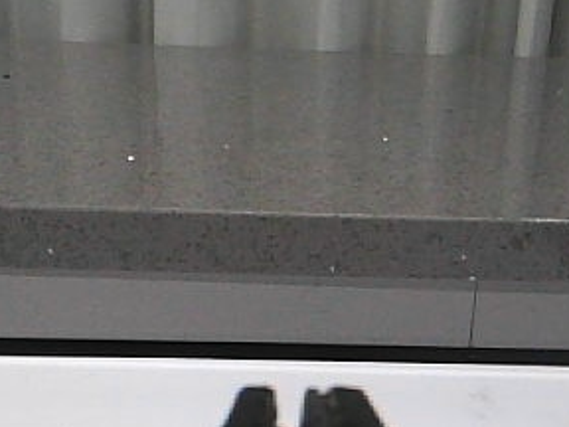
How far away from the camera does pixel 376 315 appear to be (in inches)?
23.62

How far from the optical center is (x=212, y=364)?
0.59m

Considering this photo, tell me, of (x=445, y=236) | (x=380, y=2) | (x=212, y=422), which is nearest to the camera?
(x=212, y=422)

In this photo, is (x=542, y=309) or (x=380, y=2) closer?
(x=542, y=309)

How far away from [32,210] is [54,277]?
0.151 ft

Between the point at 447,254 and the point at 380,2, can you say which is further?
the point at 380,2

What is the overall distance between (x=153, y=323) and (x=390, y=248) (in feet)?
0.51

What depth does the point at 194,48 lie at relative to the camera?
107.3cm

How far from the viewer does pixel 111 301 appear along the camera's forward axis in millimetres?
596

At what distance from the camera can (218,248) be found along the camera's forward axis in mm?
576

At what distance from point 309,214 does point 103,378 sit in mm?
154

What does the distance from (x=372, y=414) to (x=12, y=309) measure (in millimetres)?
517

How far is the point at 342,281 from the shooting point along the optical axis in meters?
0.59

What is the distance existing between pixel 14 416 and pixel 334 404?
447 millimetres

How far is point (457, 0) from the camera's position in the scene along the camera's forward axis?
40.62 inches

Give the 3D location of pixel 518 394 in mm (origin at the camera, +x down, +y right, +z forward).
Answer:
(106, 137, 561)

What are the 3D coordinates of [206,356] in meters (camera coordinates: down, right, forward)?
(0.090, -0.049, 0.608)

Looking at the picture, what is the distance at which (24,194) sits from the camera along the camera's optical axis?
58.9 cm

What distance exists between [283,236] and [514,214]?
13.8 centimetres

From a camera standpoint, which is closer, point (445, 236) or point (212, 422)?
point (212, 422)

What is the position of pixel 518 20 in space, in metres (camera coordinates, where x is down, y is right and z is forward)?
(-0.208, 0.254, 1.050)

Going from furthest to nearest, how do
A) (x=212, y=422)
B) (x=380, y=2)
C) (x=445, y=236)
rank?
(x=380, y=2) > (x=445, y=236) > (x=212, y=422)

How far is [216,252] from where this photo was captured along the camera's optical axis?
1.893ft
